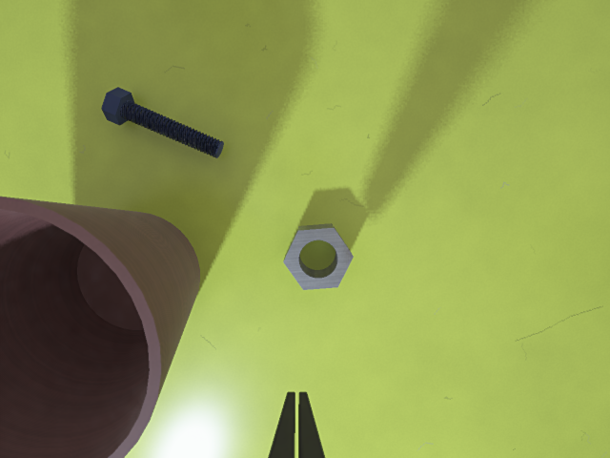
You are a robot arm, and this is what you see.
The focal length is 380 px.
Depth estimate for the bolt at (126,111), please.
Options: 290 millimeters | 547 millimeters | 1031 millimeters | 153 millimeters
153 millimeters
At what distance from the camera does the point at (403,113) appear?
Options: 162 millimeters | 240 millimeters
162 millimeters
Find the depth of the cup at (87,324).
Options: 54 millimeters | 31 millimeters | 94 millimeters | 165 millimeters
165 millimeters
Camera distance of the nut at (322,275)?
Options: 49 millimeters | 109 millimeters | 163 millimeters | 73 millimeters
163 millimeters
How far are the point at (438,52) and the cup at (87,324) from each other?
Options: 425 millimeters | 191 millimeters | 635 millimeters | 285 millimeters
191 millimeters
Please compute the straight-line distance between the nut at (322,275) and the bolt at (126,111).
Options: 60 millimeters | 186 millimeters | 106 millimeters | 34 millimeters
106 millimeters
Looking at this photo, what's the depth of the point at (438,52)?
Options: 107 millimeters | 158 millimeters
158 millimeters
Estimate the camera's range to the point at (354,77).
Options: 160 millimeters | 476 millimeters | 276 millimeters | 93 millimeters
160 millimeters
